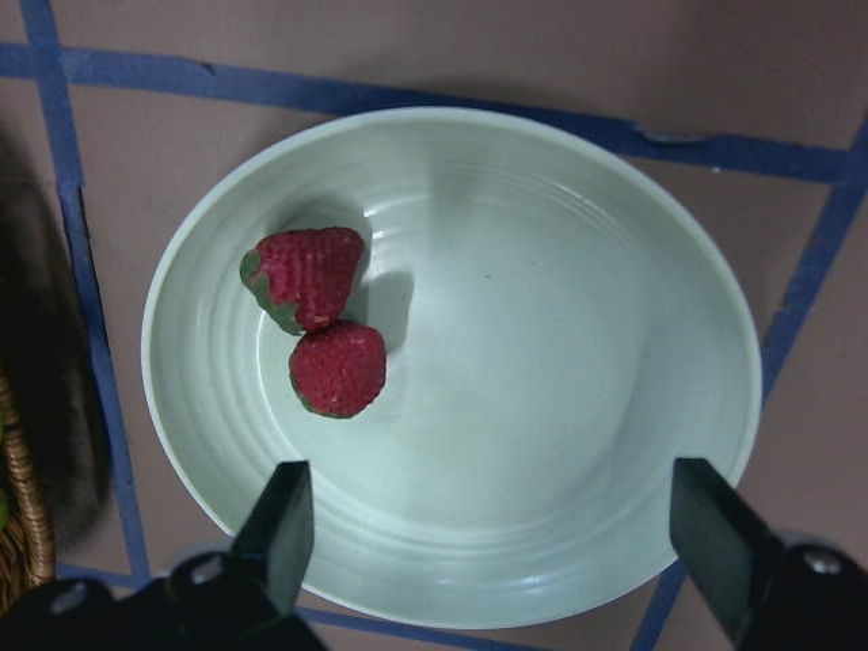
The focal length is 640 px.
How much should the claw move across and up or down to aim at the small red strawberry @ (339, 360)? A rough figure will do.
left 5 centimetres / up 2 centimetres
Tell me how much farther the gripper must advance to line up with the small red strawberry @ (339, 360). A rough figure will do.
4 centimetres
